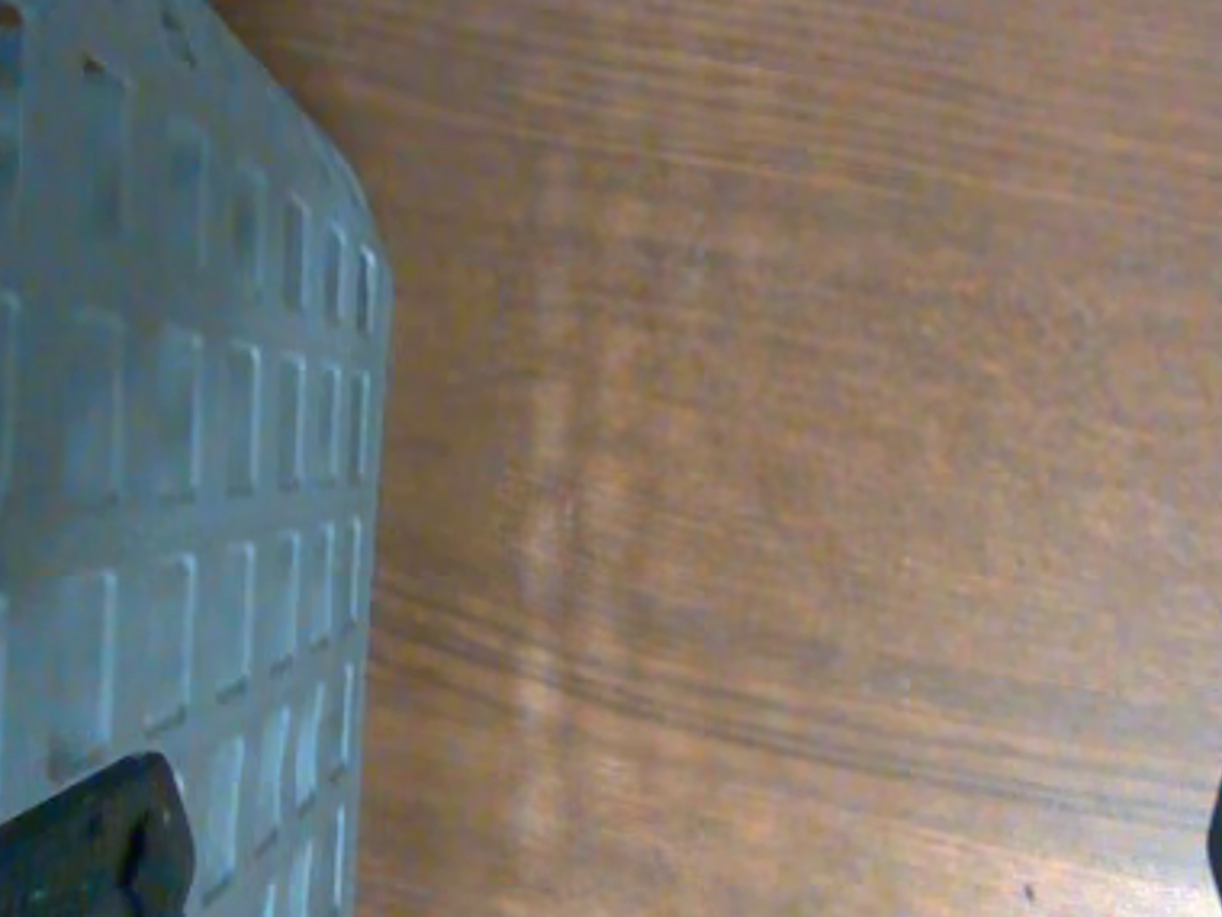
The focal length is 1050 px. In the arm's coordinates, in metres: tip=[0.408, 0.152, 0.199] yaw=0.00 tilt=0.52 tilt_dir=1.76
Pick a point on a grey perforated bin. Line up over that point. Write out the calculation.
Grey perforated bin: pixel (36, 278)
Spot straight below the gripper: (781, 591)
Gap right in the image ≈ -0.092 m
Gap up in the image ≈ 0.056 m
Image right, in the arm's axes = (cos(yaw), sin(yaw)) = (cos(0.00), sin(0.00)) = (1.000, 0.000)
Image up, in the arm's axes = (-sin(yaw), cos(yaw)) = (0.000, 1.000)
Move = gap right × image right + gap up × image up = -0.092 × (1.000, 0.000) + 0.056 × (0.000, 1.000) = (-0.092, 0.056) m
New position = tip + move = (0.408, 0.152) + (-0.092, 0.056) = (0.316, 0.208) m
Distance to move = √((-0.092)² + 0.056²) = 0.108 m
Lined up before the move (within 0.02 m)? 0.108 ≥ 0.02, so no
